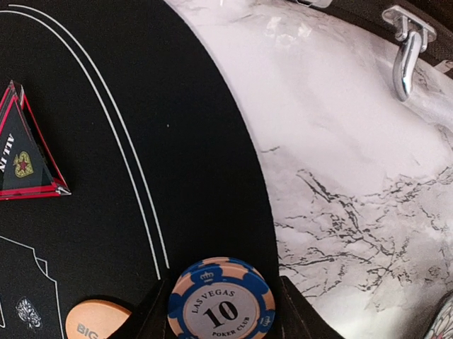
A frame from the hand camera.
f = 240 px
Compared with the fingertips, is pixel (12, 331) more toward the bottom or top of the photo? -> Bottom.
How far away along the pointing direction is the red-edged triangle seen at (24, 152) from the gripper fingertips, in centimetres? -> 2.2 centimetres.
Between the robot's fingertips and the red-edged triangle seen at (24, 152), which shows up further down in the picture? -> The robot's fingertips.
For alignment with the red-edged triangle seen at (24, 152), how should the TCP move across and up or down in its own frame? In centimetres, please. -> Left 9.3 centimetres and up 5.5 centimetres.
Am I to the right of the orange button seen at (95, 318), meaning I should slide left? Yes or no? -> Yes.
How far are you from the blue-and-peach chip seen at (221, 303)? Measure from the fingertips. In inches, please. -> 0.7 inches.
